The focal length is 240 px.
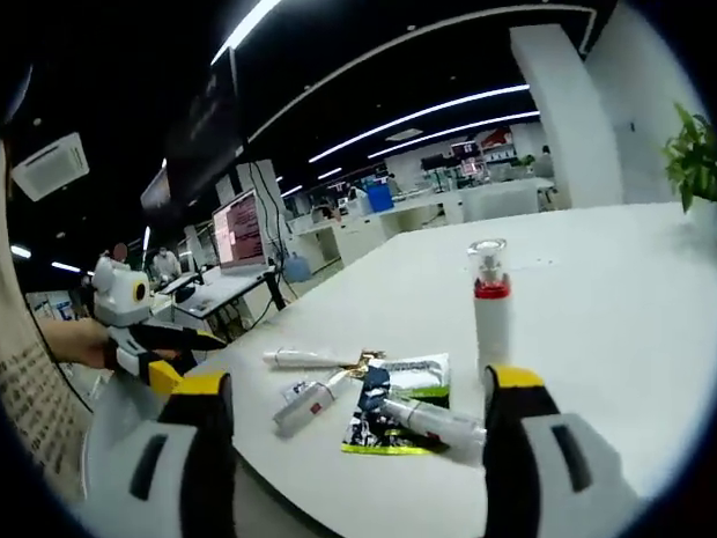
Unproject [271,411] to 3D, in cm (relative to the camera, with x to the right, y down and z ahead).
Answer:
(-12.8, 21.0, 29.7)

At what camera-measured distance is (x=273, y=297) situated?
83.7 centimetres

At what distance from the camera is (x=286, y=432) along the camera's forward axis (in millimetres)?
249

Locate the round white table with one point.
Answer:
(614, 289)

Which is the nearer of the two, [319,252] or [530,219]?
[530,219]

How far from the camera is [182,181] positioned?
2.129 ft

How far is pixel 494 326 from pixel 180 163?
964 millimetres

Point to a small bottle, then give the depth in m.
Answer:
(435,422), 0.184 m

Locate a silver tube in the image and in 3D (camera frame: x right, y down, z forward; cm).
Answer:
(308,407), at (-6.3, 17.5, 26.5)

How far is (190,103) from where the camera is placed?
497mm

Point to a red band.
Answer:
(492, 289)

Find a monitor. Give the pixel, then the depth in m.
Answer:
[238,231], 0.695 m

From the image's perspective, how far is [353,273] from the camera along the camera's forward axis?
0.847 m

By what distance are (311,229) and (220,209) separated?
2802 millimetres

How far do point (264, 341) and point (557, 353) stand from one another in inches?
22.55

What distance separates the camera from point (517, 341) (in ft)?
0.906

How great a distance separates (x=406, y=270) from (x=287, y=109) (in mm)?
3407

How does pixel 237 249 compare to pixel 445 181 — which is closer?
pixel 237 249

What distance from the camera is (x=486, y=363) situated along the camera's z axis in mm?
229

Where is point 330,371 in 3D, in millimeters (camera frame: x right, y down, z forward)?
(-45, 165, 363)

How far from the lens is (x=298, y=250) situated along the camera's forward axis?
12.190 ft

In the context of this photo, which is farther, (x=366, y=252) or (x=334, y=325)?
(x=366, y=252)
